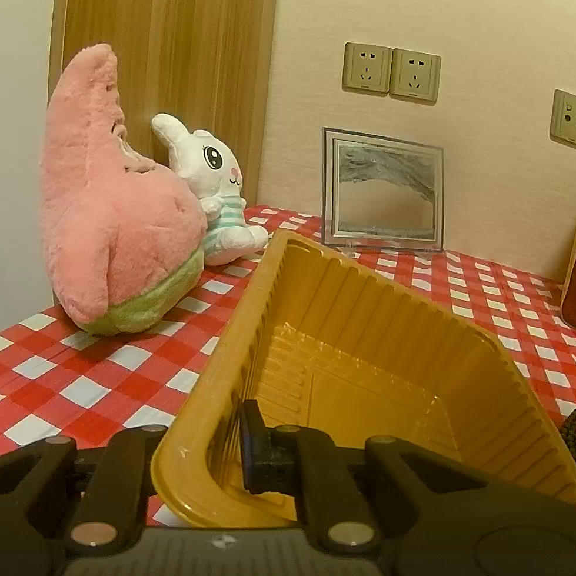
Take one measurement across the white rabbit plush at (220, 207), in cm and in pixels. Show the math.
True size ≈ 15.4 cm
Edges: (191, 133), (239, 256)
Apparent size = √((239 - 191)² + (256 - 133)²) = 132 px
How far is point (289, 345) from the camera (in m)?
0.318
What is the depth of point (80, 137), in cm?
31.6
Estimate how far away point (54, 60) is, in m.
0.335
